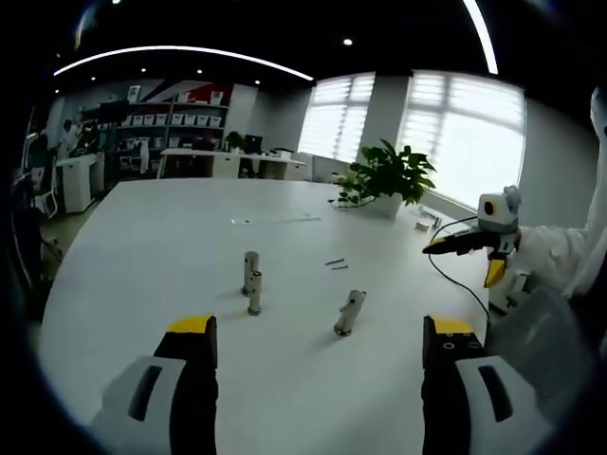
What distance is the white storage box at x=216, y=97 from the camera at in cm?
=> 366.8 cm
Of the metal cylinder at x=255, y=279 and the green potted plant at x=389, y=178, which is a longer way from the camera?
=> the green potted plant
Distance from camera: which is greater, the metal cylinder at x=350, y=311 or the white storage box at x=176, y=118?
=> the white storage box
